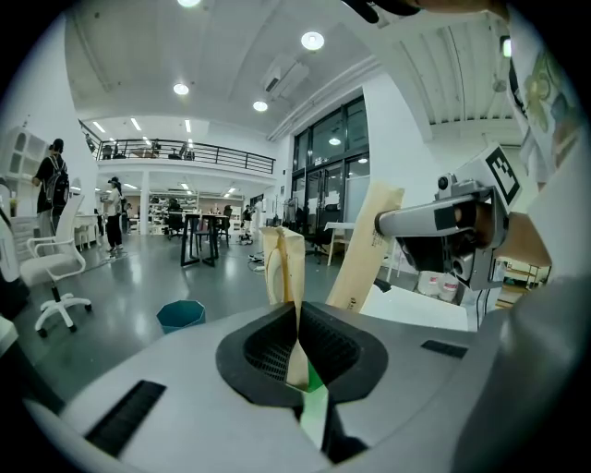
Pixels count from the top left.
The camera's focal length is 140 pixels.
Is it more than 100 cm from the camera to pixel 363,120? Answer: yes
Judge whether pixel 380,146 lies more than 500 cm away from the camera. Answer: no
Is the gap between the camera and pixel 226,248 smaller than 600 cm? Answer: yes
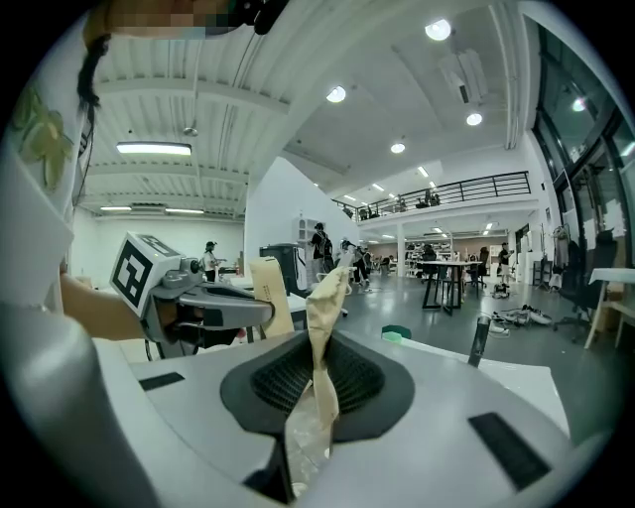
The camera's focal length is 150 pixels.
Is it more than 60 cm from the camera to pixel 281,135? Answer: yes
Judge whether pixel 382,137 lies more than 200 cm away from the camera. Answer: yes
Is the gap between the camera and pixel 196,222 smaller than 190 cm? Answer: no
